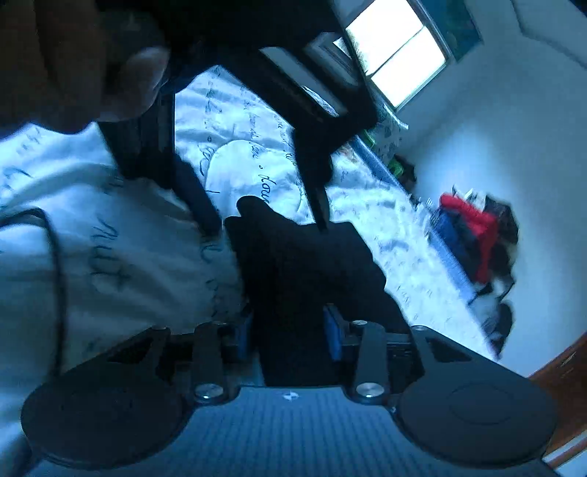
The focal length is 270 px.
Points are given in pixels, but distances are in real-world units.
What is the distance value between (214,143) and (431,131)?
123.41 inches

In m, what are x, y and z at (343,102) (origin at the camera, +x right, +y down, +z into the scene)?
(0.019, -0.056, 0.094)

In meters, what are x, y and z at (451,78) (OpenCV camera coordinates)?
(1.693, -1.796, 2.165)

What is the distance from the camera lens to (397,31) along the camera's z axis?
1.74 m

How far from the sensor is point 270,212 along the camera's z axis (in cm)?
21.6

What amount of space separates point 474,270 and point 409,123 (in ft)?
5.68

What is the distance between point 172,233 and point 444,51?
309.2 centimetres

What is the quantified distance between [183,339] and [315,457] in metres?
0.06

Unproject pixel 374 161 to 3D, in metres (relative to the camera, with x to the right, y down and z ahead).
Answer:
(0.427, -0.442, 1.341)

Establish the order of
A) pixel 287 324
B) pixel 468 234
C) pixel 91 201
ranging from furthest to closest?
pixel 468 234 → pixel 287 324 → pixel 91 201

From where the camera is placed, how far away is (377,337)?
0.273 feet

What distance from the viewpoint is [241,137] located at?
299 millimetres

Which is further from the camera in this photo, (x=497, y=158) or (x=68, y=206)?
(x=497, y=158)

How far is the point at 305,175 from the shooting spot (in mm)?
118

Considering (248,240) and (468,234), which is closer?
(248,240)

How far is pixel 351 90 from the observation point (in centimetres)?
9.1

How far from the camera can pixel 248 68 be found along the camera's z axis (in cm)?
8.5

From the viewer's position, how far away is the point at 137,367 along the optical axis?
0.06 meters

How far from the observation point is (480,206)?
1781 mm

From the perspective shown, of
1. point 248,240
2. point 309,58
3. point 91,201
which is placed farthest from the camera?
point 248,240

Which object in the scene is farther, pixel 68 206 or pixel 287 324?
pixel 287 324

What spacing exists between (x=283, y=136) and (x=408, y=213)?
557 millimetres

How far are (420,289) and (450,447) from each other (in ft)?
1.36
